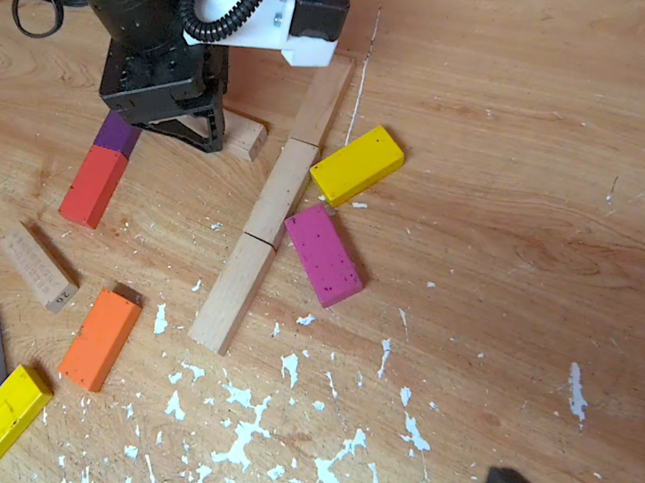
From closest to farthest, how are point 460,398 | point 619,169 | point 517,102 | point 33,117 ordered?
point 460,398 < point 619,169 < point 517,102 < point 33,117

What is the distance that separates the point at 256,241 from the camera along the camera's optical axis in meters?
0.35

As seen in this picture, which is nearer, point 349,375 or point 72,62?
point 349,375

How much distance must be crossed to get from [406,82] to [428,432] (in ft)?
0.76

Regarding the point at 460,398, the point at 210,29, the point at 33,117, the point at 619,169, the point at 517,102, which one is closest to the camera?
the point at 210,29

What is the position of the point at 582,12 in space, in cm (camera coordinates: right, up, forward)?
(18.7, 16.0, 40.2)

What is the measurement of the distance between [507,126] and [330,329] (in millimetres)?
181

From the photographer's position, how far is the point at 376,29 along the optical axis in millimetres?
417

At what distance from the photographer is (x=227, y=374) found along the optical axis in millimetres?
332

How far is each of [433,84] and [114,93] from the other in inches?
9.16

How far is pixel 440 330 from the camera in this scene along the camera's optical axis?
331 mm

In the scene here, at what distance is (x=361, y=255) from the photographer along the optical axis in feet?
1.16

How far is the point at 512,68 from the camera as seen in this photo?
0.39 meters

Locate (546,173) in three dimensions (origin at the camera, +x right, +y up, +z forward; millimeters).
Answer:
(143, 43, 360)

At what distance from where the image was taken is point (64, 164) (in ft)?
1.32

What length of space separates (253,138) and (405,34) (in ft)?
0.48

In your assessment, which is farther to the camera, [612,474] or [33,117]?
[33,117]

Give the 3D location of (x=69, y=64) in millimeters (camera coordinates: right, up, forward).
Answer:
(-242, 158, 442)

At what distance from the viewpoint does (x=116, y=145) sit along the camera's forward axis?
0.39m

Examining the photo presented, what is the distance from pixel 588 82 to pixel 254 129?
0.24 meters

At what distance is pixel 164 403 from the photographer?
12.96 inches

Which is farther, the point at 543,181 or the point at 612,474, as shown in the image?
the point at 543,181

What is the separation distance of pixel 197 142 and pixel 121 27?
106 mm
